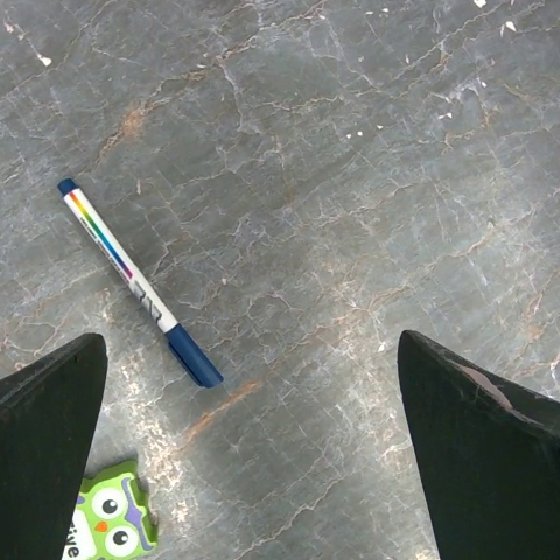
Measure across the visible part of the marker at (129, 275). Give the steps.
True size ≈ 14.1 cm
Opposite edges: (60, 184), (213, 385)
Size in the image = √((213 - 60)² + (385 - 184)²) = 253 px
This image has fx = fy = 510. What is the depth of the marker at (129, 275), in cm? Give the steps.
Depth = focal length × true size / size in the image = 510 × 14.1 / 253 = 28.4 cm
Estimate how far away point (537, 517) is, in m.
0.076
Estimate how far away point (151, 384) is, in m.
0.292
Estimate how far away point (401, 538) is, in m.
0.322
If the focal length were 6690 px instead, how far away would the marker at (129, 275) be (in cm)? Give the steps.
Depth = focal length × true size / size in the image = 6690 × 14.1 / 253 = 372.8 cm
